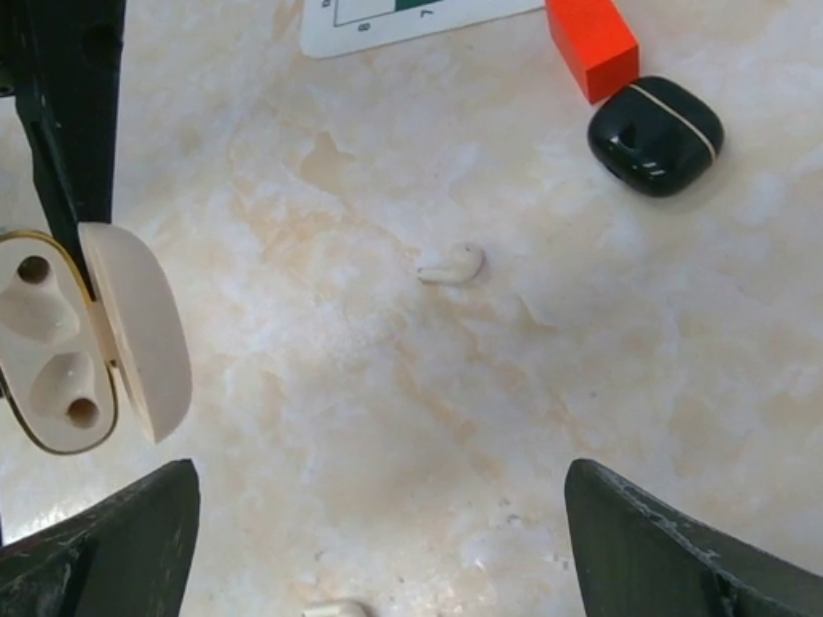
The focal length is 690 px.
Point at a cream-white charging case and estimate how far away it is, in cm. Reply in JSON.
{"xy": [64, 337], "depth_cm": 15.3}
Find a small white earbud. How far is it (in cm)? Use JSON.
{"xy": [346, 614], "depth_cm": 28.9}
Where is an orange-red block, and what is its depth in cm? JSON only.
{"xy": [590, 32], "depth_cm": 30.8}
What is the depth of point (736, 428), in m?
0.267
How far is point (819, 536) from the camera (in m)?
0.247
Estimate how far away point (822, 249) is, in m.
0.274
